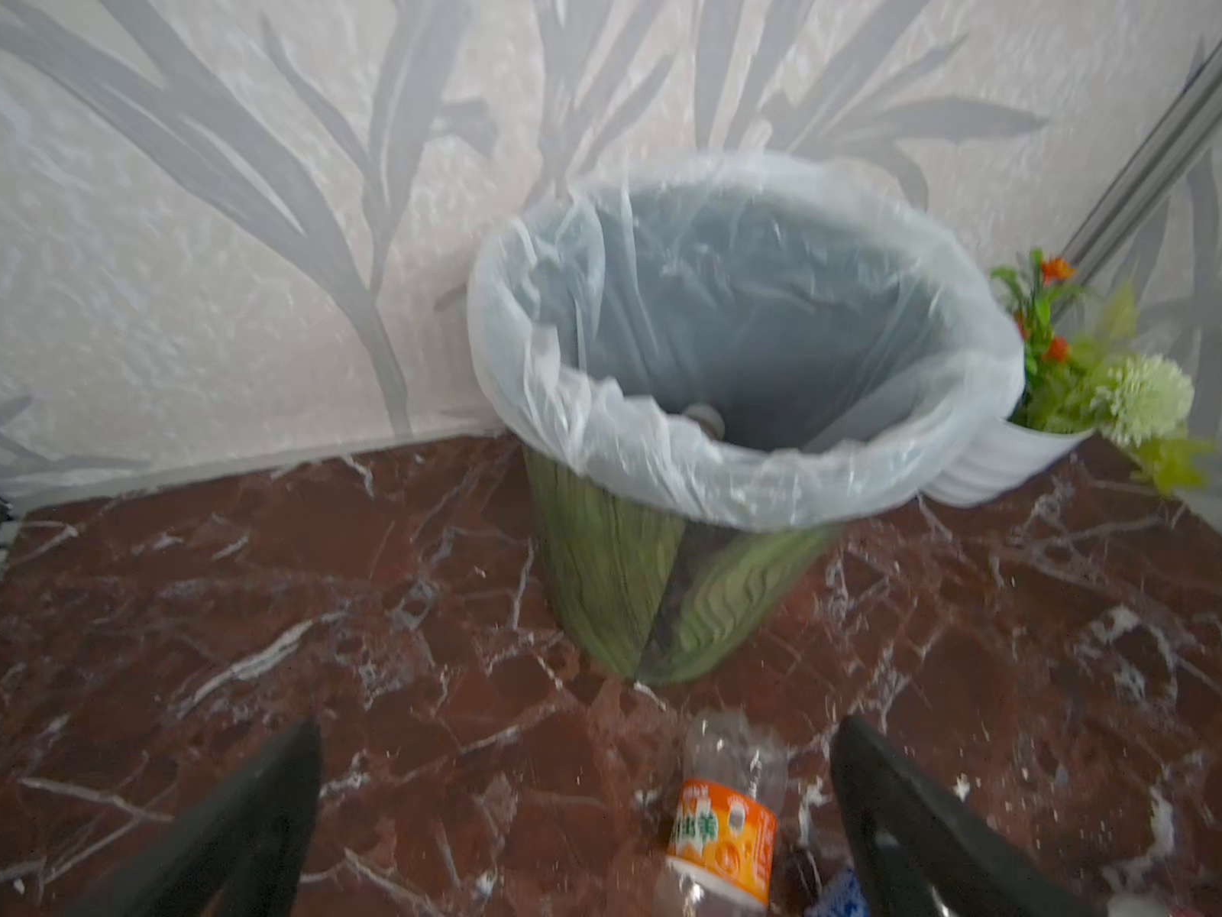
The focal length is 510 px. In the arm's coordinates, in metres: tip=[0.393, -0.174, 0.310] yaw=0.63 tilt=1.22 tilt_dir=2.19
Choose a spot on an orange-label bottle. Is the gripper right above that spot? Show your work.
Orange-label bottle: at (722, 841)
Going straight down, the gripper lands at: (549, 907)
Error right in the image ≈ 0.095 m
Error up in the image ≈ 0.022 m
Image right, in the arm's axes = (cos(yaw), sin(yaw)) = (cos(0.63), sin(0.63)) = (0.808, 0.589)
Image up, in the arm's axes = (-sin(yaw), cos(yaw)) = (-0.589, 0.808)
Move = error right · image right + error up · image up = 0.095 · (0.808, 0.589) + 0.022 · (-0.589, 0.808) = (0.064, 0.074) m
Goal = tip + move = (0.393, -0.174) + (0.064, 0.074) = (0.457, -0.100) m
Distance to move = √(0.064² + 0.074²) = 0.098 m
Lined up (within 0.02 m)? 0.098 ≥ 0.02, so no
